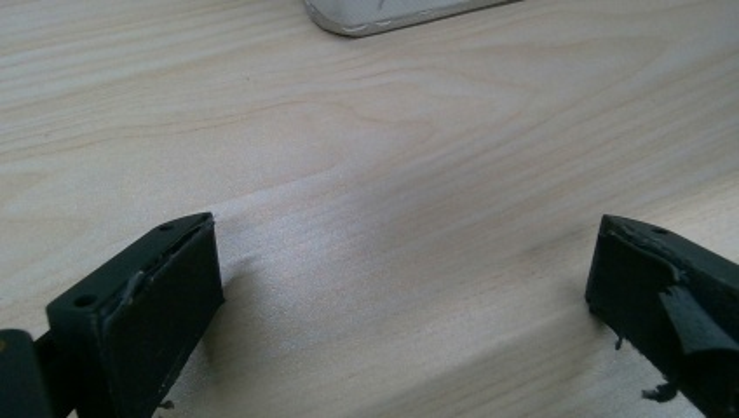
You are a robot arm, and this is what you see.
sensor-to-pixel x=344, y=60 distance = 3.8 inches
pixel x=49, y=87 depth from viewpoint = 3.5 inches
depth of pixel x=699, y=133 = 3.6 inches
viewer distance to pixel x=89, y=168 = 3.2 inches
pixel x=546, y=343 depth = 2.8 inches
